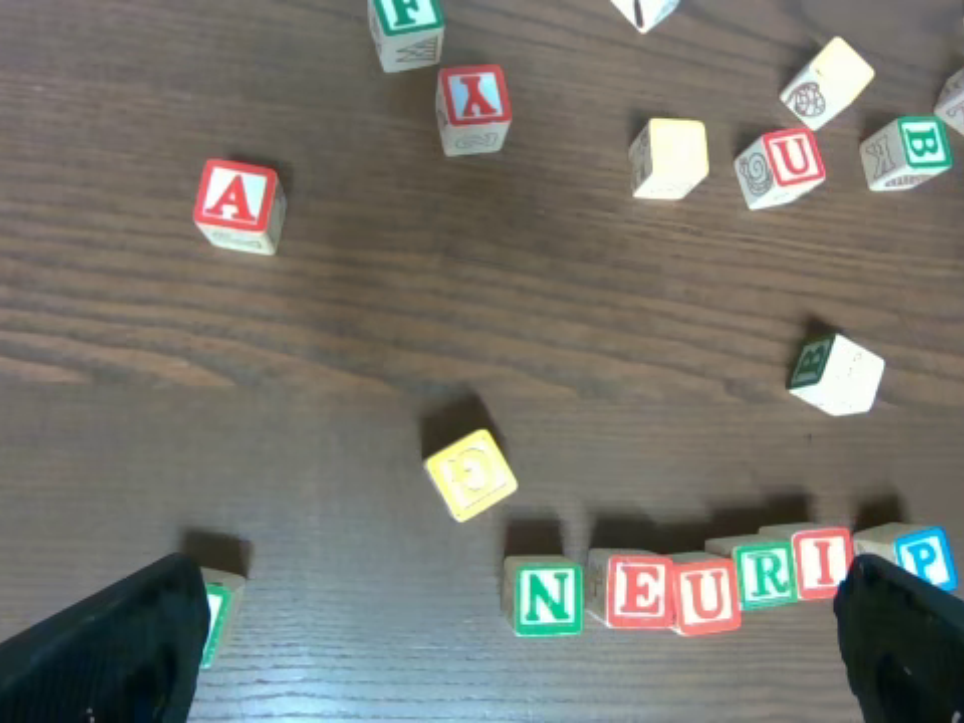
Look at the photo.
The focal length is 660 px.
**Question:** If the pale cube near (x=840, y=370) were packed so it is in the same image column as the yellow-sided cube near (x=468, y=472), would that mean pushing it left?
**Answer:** yes

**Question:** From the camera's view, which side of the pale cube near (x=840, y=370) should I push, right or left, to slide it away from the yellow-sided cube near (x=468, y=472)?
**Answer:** left

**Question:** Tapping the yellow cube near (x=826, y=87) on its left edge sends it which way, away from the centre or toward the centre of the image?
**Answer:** away from the centre

